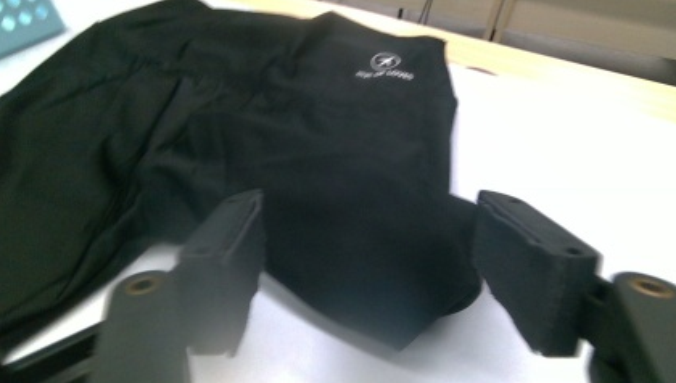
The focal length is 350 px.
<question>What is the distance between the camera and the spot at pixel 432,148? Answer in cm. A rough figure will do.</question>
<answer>22 cm</answer>
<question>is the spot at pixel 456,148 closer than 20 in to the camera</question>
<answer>Yes</answer>
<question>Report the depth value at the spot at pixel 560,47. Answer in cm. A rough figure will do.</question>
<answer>142 cm</answer>
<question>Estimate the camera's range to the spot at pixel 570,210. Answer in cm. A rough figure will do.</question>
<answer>20 cm</answer>
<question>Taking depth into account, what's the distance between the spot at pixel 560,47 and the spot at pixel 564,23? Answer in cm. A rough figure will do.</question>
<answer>22 cm</answer>
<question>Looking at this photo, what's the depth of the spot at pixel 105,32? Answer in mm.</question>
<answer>318 mm</answer>
